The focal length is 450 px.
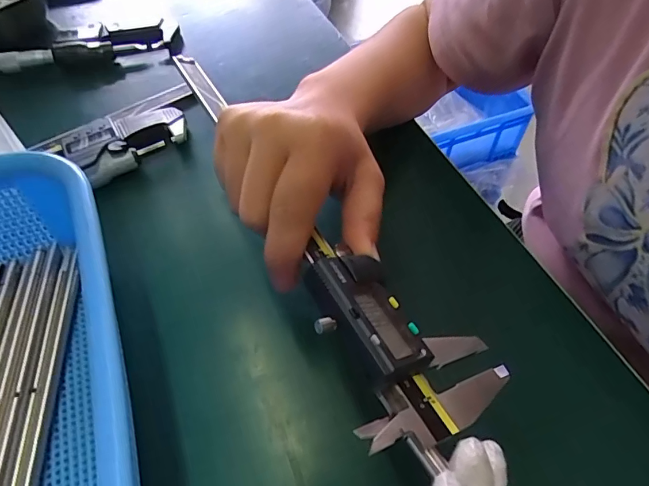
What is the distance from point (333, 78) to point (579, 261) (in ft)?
0.60

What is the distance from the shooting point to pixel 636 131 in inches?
8.20

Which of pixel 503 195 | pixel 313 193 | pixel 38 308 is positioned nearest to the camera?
pixel 313 193

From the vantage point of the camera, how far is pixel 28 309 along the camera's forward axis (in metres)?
0.26

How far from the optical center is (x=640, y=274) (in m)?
0.22

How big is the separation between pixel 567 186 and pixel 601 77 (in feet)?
0.19

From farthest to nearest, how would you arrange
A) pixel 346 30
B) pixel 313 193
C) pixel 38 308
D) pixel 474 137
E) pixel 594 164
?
pixel 346 30 > pixel 474 137 > pixel 38 308 > pixel 594 164 > pixel 313 193

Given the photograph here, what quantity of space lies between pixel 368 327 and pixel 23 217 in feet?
0.75

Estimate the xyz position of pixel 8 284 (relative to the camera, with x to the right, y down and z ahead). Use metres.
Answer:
(-0.189, 0.025, 0.272)

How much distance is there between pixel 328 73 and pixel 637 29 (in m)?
0.16

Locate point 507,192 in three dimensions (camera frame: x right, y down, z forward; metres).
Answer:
(0.326, -0.091, 0.800)

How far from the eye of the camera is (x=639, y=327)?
0.788 feet

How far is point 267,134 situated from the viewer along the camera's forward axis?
20.6cm

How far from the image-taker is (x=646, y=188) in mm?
210

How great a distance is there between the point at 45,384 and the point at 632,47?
1.104 feet

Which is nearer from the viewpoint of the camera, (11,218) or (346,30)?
(11,218)

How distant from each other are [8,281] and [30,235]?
3.1 cm

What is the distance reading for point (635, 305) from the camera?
233mm

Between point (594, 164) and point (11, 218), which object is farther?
point (11, 218)

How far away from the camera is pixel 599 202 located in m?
0.23

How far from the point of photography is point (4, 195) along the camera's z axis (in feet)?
0.86

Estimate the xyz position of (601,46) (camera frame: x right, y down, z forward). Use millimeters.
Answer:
(134, -95, 217)

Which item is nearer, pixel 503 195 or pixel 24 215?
pixel 24 215
